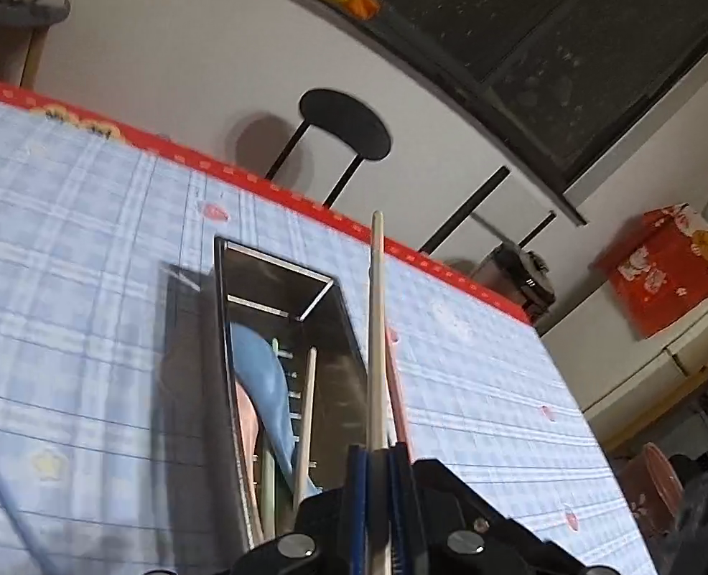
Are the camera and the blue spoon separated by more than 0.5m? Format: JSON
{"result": false}
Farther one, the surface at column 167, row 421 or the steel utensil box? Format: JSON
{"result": "steel utensil box"}
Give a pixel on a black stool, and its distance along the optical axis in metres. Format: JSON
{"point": [345, 131], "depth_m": 1.003}
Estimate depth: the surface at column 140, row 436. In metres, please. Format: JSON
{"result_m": 0.185}
